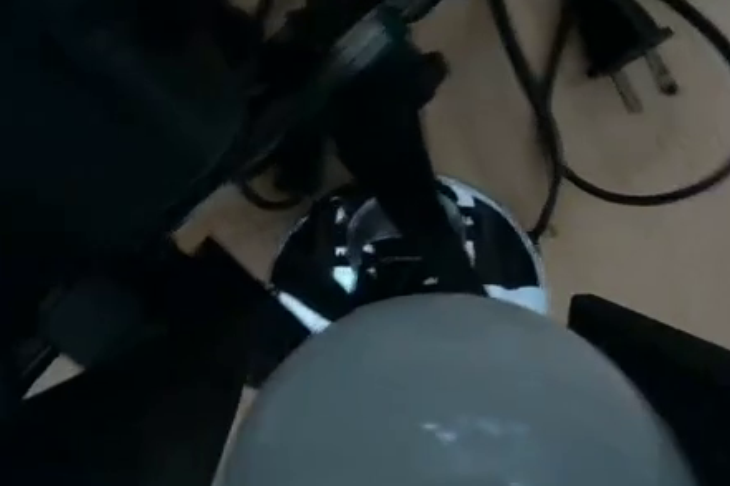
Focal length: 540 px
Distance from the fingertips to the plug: 0.129 m.
